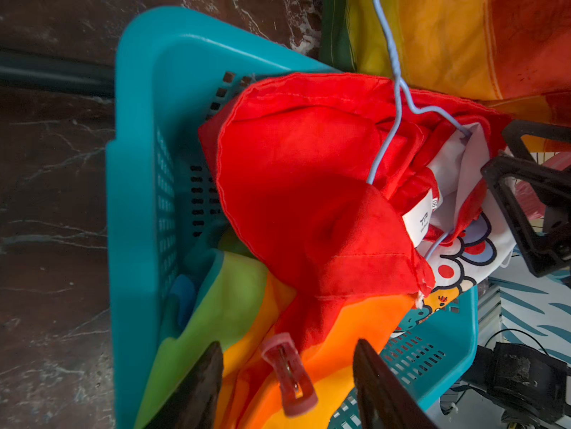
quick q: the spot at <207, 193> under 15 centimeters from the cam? No.
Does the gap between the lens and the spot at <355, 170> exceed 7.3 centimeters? Yes.
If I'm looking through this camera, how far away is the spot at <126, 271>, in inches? 3.8 inches.
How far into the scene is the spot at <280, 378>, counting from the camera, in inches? 4.0 inches.
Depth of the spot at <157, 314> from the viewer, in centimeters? 10.2 centimeters.
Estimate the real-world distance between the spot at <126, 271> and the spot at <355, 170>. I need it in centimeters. 14.6 centimeters.
